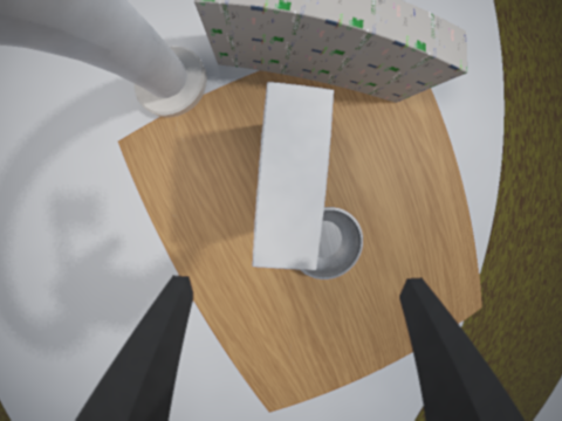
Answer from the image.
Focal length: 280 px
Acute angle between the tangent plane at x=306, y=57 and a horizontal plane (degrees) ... 90
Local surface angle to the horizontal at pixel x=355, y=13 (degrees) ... 0
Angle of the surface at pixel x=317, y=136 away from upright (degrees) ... 90
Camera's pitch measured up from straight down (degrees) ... 10
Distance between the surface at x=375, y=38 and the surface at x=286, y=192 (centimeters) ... 14.5
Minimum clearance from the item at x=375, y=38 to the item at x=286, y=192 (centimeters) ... 6.4
